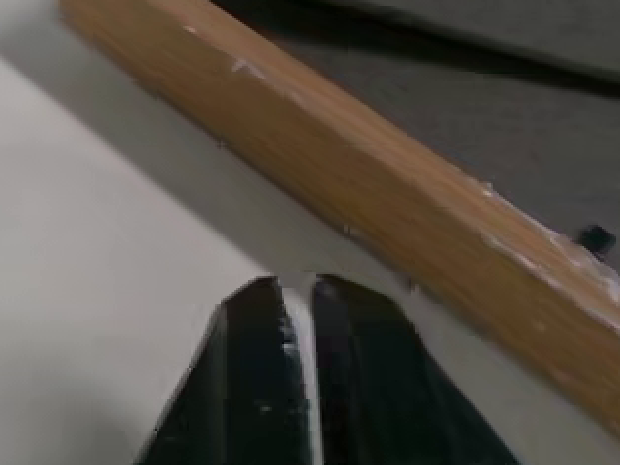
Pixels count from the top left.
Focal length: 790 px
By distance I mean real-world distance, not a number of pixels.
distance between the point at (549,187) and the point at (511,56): 1.3 in.
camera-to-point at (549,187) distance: 5.7 in.
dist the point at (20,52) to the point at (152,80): 1.4 in.
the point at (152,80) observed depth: 6.5 in.
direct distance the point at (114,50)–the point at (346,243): 2.5 in.
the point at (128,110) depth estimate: 6.7 in.
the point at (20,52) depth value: 6.9 in.
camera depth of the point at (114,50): 6.5 in.
